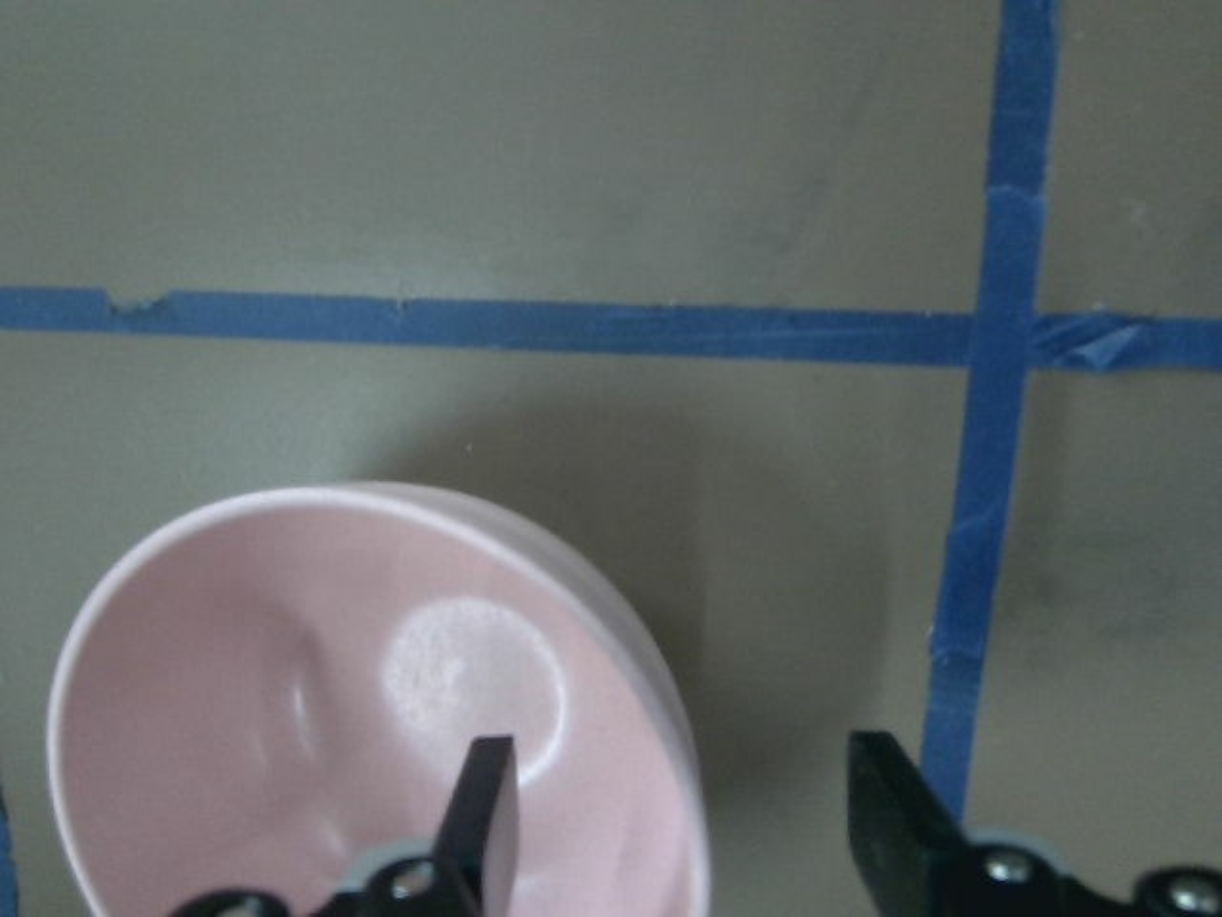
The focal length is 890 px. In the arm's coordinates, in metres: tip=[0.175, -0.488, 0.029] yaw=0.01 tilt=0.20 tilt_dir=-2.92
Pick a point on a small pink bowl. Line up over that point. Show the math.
Small pink bowl: at (281, 677)
Going straight down, the gripper lands at: (699, 712)
Error right in the picture ≈ -0.091 m
Error up in the picture ≈ 0.007 m
Picture right, in the arm's axes = (cos(yaw), sin(yaw)) = (cos(0.01), sin(0.01)) = (1.000, 0.010)
Picture up, in the arm's axes = (-sin(yaw), cos(yaw)) = (-0.010, 1.000)
Move = error right × picture right + error up × picture up = -0.091 × (1.000, 0.010) + 0.007 × (-0.010, 1.000) = (-0.091, 0.006) m
Target = tip + move = (0.175, -0.488) + (-0.091, 0.006) = (0.084, -0.482) m
Length of the move = √((-0.091)² + 0.006²) = 0.091 m
Already lined up (within 0.02 m)? 0.091 ≥ 0.02, so no
